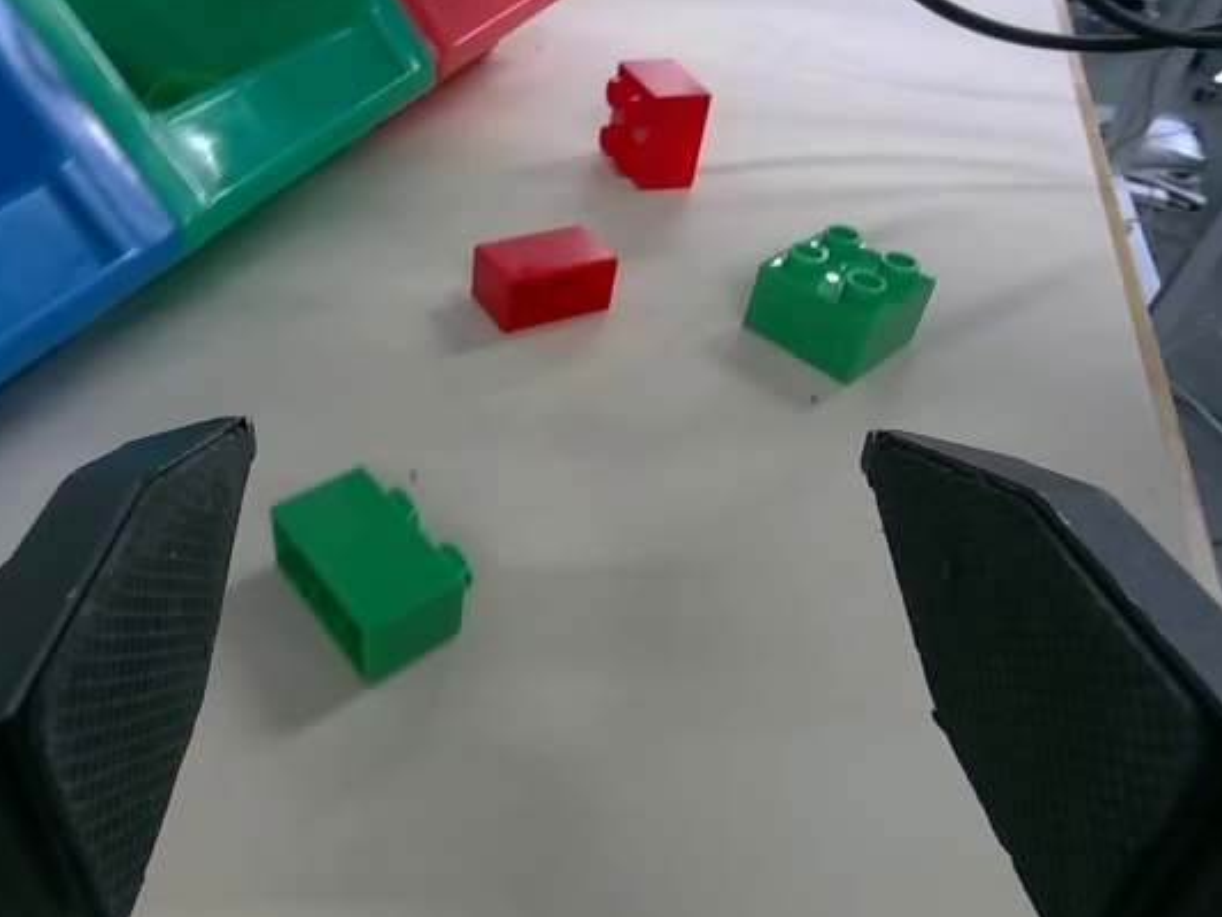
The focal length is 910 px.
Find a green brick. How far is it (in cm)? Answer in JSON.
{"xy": [844, 304], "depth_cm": 21.3}
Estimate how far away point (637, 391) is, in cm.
21.0
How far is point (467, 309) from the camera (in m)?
0.231
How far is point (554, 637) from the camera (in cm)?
15.4
